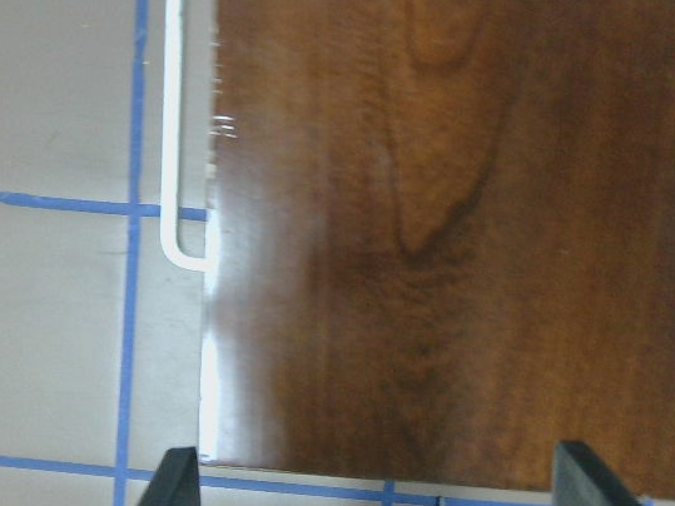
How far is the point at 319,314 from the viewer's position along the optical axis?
0.940 ft

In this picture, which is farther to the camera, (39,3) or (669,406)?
(39,3)

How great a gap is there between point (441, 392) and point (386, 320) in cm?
4.8

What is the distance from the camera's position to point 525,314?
0.291 m

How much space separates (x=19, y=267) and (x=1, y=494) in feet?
0.684

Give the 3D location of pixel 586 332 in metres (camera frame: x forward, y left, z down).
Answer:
(0.293, -0.125, 0.040)

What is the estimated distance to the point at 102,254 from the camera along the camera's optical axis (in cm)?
48.7

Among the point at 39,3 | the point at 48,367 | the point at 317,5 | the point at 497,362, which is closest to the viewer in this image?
the point at 317,5

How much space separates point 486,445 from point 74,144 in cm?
38.9

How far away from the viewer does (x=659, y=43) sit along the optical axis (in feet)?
0.896

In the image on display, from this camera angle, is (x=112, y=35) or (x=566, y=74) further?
(x=112, y=35)

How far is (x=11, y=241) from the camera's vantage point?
48.3 centimetres

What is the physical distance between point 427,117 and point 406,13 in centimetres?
4.8

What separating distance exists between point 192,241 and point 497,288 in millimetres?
285

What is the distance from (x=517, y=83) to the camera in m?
0.274

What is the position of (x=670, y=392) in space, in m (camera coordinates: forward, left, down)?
(0.300, -0.170, 0.071)

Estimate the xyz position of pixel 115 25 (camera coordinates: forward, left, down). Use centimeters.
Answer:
(46.1, 17.8, -18.3)

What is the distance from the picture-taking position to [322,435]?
29.6cm

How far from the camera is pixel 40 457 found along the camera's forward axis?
0.511 metres

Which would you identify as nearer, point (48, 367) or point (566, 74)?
point (566, 74)

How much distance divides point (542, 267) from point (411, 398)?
0.092 meters

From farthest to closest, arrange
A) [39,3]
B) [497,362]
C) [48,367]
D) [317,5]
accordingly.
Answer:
[48,367]
[39,3]
[497,362]
[317,5]

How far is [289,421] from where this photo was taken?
295 millimetres
